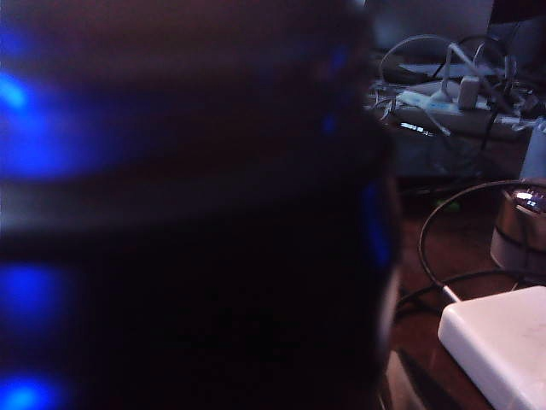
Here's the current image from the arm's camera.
In this image, which is closer: the spot at pixel (447, 232) or the spot at pixel (483, 116)?
Answer: The spot at pixel (447, 232)
Would you say the spot at pixel (473, 241) is behind the spot at pixel (465, 109), depth-wise, from the camera's view? Yes or no?
Answer: No
So how far away from us is the spot at pixel (403, 261) in this picture?
Answer: 323 mm
How far away from the viewer does the spot at pixel (456, 212) sit?
Answer: 395 mm
